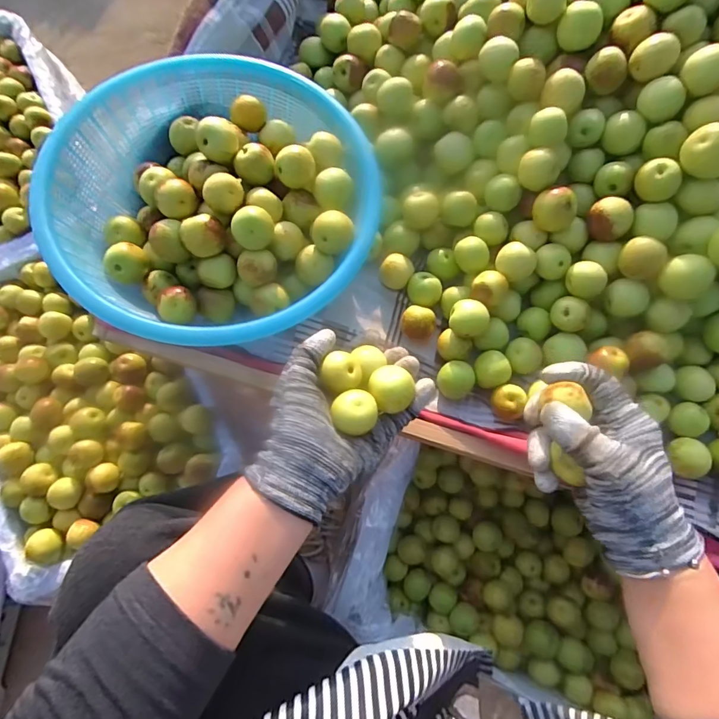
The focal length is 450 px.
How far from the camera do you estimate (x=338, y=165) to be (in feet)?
1.35

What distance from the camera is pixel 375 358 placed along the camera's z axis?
1.163ft

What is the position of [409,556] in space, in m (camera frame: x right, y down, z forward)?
(0.060, 0.234, 0.534)

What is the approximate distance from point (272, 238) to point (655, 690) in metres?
0.41

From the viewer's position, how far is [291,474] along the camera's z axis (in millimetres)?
290

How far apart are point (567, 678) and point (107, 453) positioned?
0.58 metres

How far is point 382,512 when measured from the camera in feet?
1.63

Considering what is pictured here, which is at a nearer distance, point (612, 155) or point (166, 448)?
point (612, 155)

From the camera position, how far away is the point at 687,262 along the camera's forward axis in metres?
0.35

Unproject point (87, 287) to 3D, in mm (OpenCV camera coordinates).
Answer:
(-211, -56, 347)

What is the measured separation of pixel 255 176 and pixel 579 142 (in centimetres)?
28.3

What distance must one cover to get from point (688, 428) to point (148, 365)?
0.57 meters

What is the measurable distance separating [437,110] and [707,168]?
229 mm

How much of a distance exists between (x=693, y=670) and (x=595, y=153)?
0.38m

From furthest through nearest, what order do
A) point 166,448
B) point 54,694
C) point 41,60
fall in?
point 41,60 > point 166,448 > point 54,694

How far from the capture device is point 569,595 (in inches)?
20.68

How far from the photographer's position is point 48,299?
563 millimetres

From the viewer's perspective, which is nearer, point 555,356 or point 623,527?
point 623,527

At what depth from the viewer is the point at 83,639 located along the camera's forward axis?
0.825 feet

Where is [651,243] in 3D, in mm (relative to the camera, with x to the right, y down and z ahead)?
(236, -94, 363)

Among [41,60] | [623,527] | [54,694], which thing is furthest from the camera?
[41,60]

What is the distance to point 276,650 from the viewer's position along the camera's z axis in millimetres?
331

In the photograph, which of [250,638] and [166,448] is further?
[166,448]
